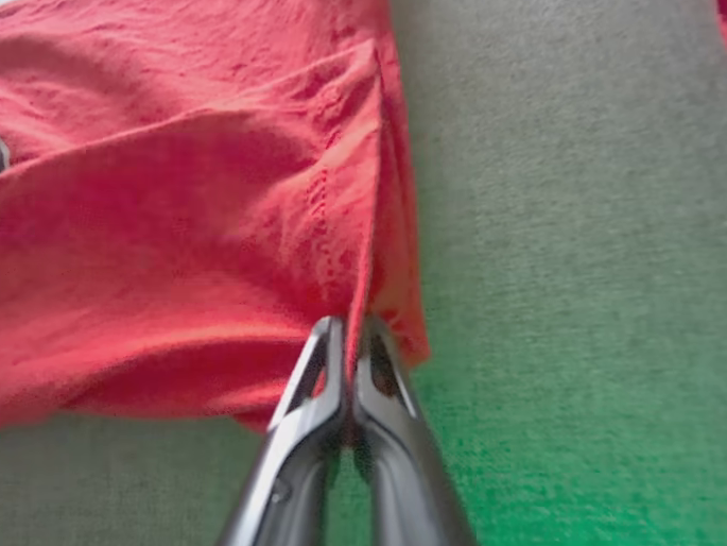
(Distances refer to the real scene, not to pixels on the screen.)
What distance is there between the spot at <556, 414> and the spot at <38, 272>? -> 14.1 cm
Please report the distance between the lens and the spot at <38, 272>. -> 14.7 cm
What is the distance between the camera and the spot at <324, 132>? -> 13.2 cm
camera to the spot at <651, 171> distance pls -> 11.9 cm
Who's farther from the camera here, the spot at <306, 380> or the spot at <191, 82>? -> The spot at <191, 82>
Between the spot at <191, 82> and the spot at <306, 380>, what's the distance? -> 11.8 cm
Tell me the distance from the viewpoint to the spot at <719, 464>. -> 9.8 cm
